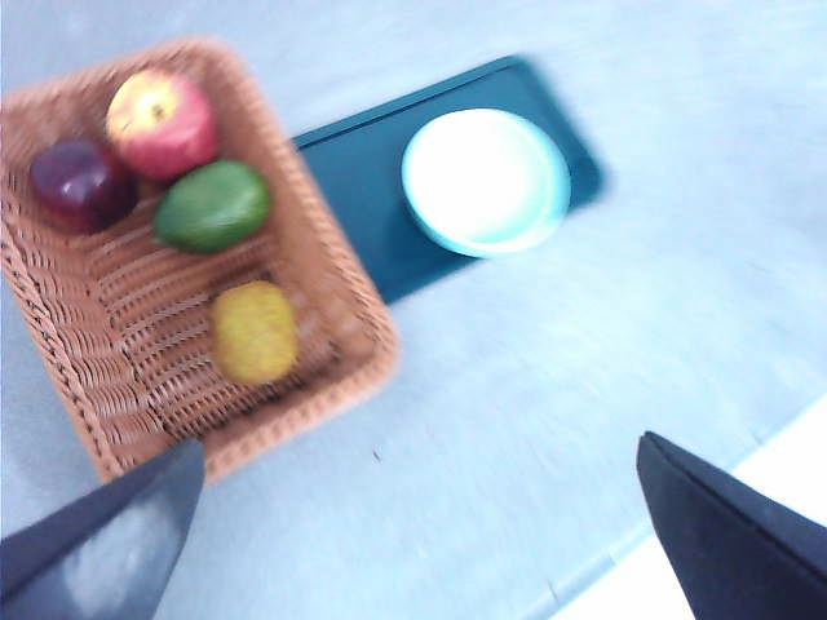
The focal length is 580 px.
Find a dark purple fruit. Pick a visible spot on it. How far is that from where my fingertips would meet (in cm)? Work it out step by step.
Where the fingertips would meet: at (427, 451), depth: about 12.3 cm
Dark purple fruit: at (80, 180), depth: about 38.4 cm
Ahead = object depth - fingertip depth = 38.4 - 12.3 = 26.1 cm
Right of the fingertips: about -22.4 cm
Down from the fingertips: about -11.5 cm
Total distance = sqrt(ahead^2 + right^2 + down^2) = sqrt(26.1^2 + (-22.4)^2 + (-11.5)^2) = 36.3 cm
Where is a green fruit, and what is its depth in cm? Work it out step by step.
Pixel: (212, 204)
Opposite edges: (155, 236), (264, 182)
Size in pixels = sqrt((264 - 155)^2 + (236 - 182)^2) = 122 px
Physical size: about 8.3 cm
Distance from the camera = focal length * physical size / size in pixels = 580 * 8.3 / 122 = 39.5 cm
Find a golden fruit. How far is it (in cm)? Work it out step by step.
Pixel: (255, 333)
Opposite edges: (253, 282), (257, 385)
Size in pixels = sqrt((257 - 253)^2 + (385 - 282)^2) = 103 px
Physical size: about 6.9 cm
Distance from the camera = focal length * physical size / size in pixels = 580 * 6.9 / 103 = 38.9 cm
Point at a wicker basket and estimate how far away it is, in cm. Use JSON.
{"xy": [116, 376], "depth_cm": 39.1}
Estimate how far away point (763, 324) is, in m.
0.53
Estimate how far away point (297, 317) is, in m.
0.44
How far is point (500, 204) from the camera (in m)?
0.49
